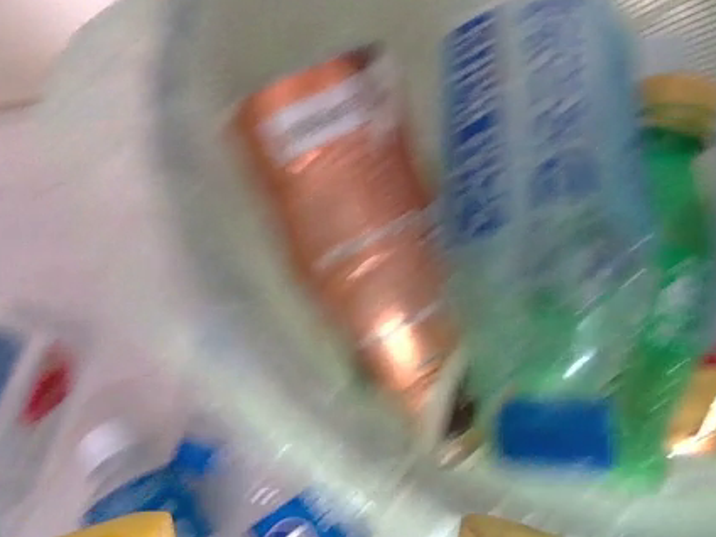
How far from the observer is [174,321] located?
0.15 metres

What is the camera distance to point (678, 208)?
226 millimetres

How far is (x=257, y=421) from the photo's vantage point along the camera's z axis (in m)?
0.15

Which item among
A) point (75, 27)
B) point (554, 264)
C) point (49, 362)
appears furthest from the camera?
point (75, 27)

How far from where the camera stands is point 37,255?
472 millimetres

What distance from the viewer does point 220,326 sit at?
0.14 metres

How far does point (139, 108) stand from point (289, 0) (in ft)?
0.25

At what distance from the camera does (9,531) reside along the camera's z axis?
1.284ft

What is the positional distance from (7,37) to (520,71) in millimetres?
440

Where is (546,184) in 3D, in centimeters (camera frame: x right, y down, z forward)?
(5.1, -2.2, 18.6)

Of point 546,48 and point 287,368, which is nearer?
point 287,368

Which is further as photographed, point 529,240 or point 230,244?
point 529,240

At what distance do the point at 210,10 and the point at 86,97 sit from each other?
4.2 centimetres

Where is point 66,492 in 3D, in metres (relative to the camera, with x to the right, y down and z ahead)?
(-0.186, 0.143, 0.402)

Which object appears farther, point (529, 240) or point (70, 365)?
point (70, 365)

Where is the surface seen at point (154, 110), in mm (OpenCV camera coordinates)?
(-53, -41, 170)

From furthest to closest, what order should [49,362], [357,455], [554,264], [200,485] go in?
[49,362] > [200,485] > [554,264] > [357,455]

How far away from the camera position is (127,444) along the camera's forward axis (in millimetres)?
375

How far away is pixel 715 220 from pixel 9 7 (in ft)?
1.53

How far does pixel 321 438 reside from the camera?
139mm

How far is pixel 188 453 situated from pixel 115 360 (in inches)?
4.01

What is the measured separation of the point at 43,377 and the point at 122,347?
5.6cm

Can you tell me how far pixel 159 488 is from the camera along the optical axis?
0.35 meters
